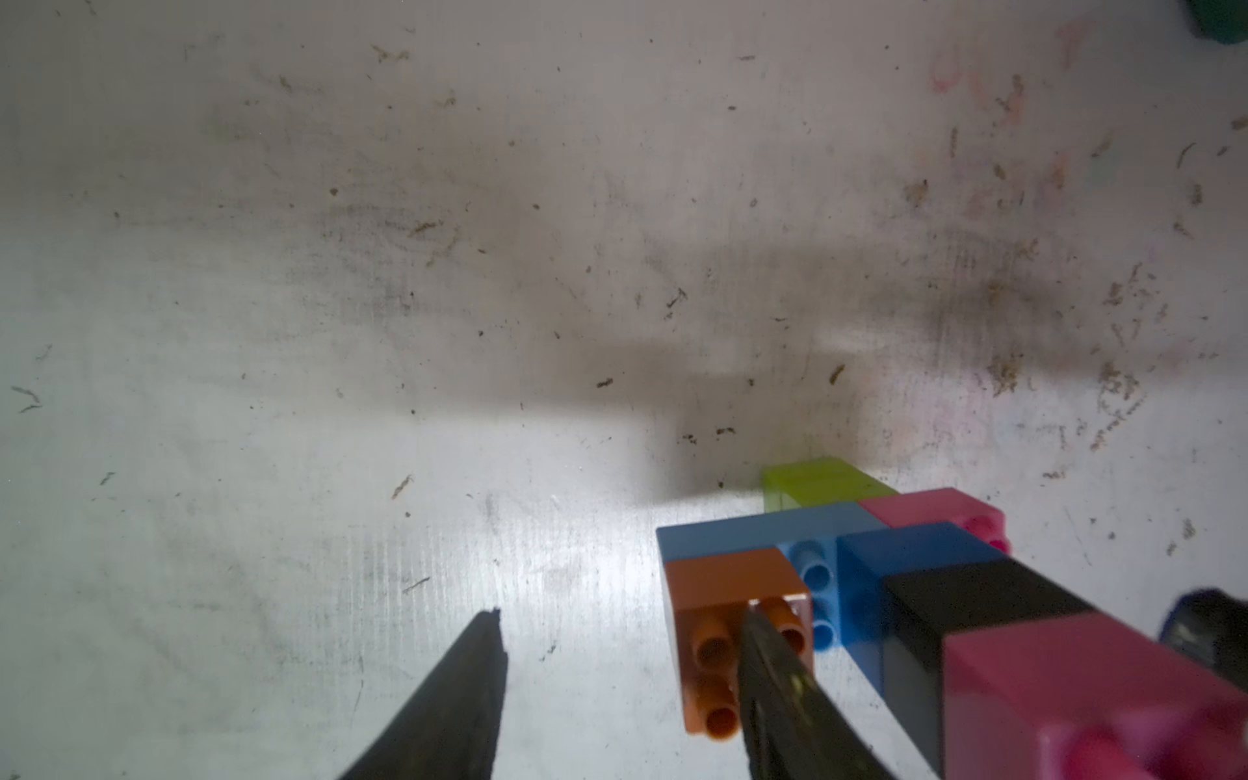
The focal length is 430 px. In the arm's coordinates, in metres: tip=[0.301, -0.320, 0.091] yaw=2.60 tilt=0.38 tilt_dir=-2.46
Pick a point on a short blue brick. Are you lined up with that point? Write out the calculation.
Short blue brick: at (894, 550)
Spot straight below the gripper: (595, 504)
Error right in the picture: about 0.069 m
Error up in the picture: about 0.011 m (measured in the arm's xy plane; from this camera angle, the point appears below the landing spot)
Picture right, in the arm's axes = (cos(yaw), sin(yaw)) = (cos(2.60), sin(2.60)) = (-0.857, 0.516)
Picture up, in the arm's axes = (-sin(yaw), cos(yaw)) = (-0.516, -0.857)
Move = error right * picture right + error up * picture up = 0.069 * (-0.857, 0.516) + 0.011 * (-0.516, -0.857) = (-0.065, 0.026) m
Target = tip + move = (0.301, -0.320) + (-0.065, 0.026) = (0.236, -0.294) m
Distance to move = sqrt((-0.065)^2 + 0.026^2) = 0.070 m
Lined up (within 0.02 m)? 0.070 >= 0.02, so no
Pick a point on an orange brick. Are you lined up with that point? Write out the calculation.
Orange brick: at (717, 586)
Spot straight below the gripper: (595, 504)
Error right in the picture: about 0.023 m
Error up in the picture: about 0.006 m (measured in the arm's xy plane; from this camera angle, the point appears below the landing spot)
Picture right, in the arm's axes = (cos(yaw), sin(yaw)) = (cos(2.60), sin(2.60)) = (-0.857, 0.516)
Picture up, in the arm's axes = (-sin(yaw), cos(yaw)) = (-0.516, -0.857)
Move = error right * picture right + error up * picture up = 0.023 * (-0.857, 0.516) + 0.006 * (-0.516, -0.857) = (-0.023, 0.007) m
Target = tip + move = (0.301, -0.320) + (-0.023, 0.007) = (0.278, -0.313) m
Distance to move = sqrt((-0.023)^2 + 0.007^2) = 0.024 m
Lined up (within 0.02 m)? 0.024 >= 0.02, so no
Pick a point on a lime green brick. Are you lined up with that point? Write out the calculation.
Lime green brick: at (812, 483)
Spot straight below the gripper: (595, 504)
Error right in the picture: about 0.079 m
Error up in the picture: about 0.010 m
Picture right, in the arm's axes = (cos(yaw), sin(yaw)) = (cos(2.60), sin(2.60)) = (-0.857, 0.516)
Picture up, in the arm's axes = (-sin(yaw), cos(yaw)) = (-0.516, -0.857)
Move = error right * picture right + error up * picture up = 0.079 * (-0.857, 0.516) + 0.010 * (-0.516, -0.857) = (-0.073, 0.032) m
Target = tip + move = (0.301, -0.320) + (-0.073, 0.032) = (0.228, -0.288) m
Distance to move = sqrt((-0.073)^2 + 0.032^2) = 0.080 m
Lined up (within 0.02 m)? 0.080 >= 0.02, so no
